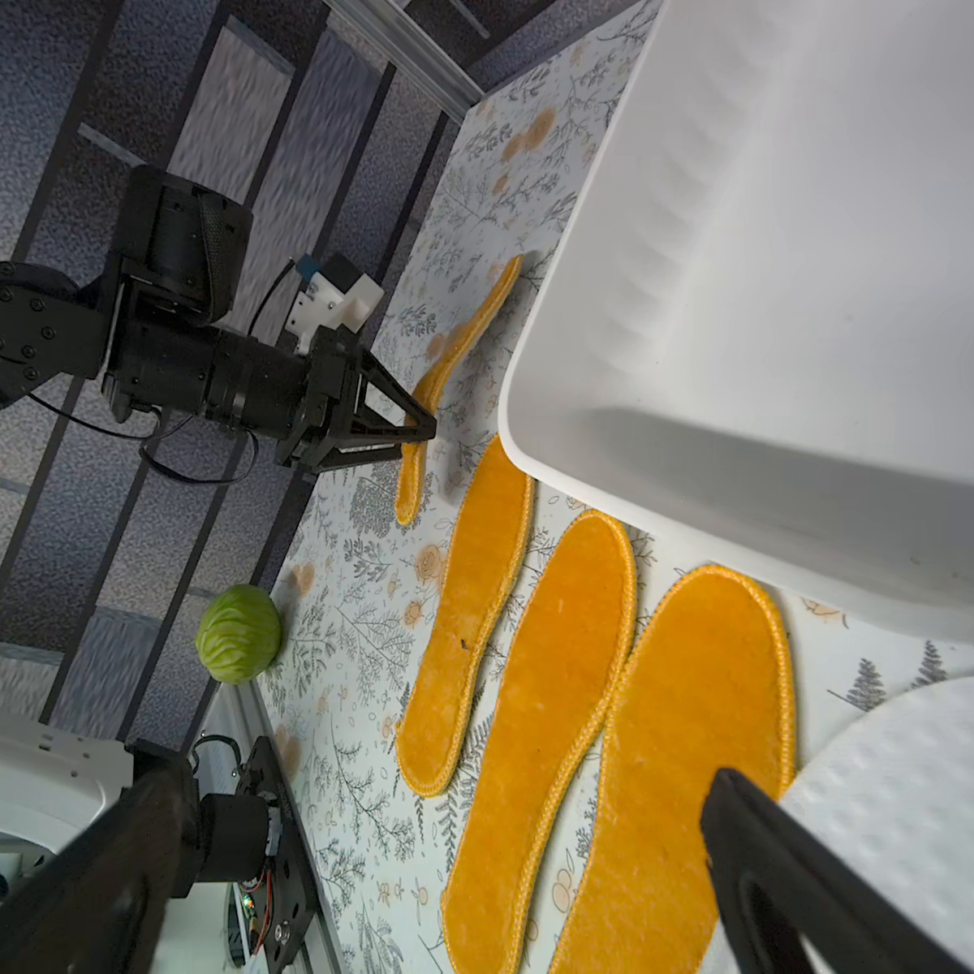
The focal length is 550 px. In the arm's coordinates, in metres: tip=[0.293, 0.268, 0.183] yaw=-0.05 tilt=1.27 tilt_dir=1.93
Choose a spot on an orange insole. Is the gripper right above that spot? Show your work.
Orange insole: pixel (576, 627)
Spot straight below the gripper: (833, 850)
Offset right in the image ≈ -0.086 m
Offset up in the image ≈ 0.098 m
Image right, in the arm's axes = (cos(yaw), sin(yaw)) = (cos(-0.05), sin(-0.05)) = (0.999, -0.050)
Image up, in the arm's axes = (-sin(yaw), cos(yaw)) = (0.050, 0.999)
Move = offset right × image right + offset up × image up = -0.086 × (0.999, -0.050) + 0.098 × (0.050, 0.999) = (-0.081, 0.102) m
Goal = tip + move = (0.293, 0.268) + (-0.081, 0.102) = (0.212, 0.370) m
Distance to move = √((-0.081)² + 0.102²) = 0.130 m
Lined up (within 0.02 m)? 0.130 ≥ 0.02, so no
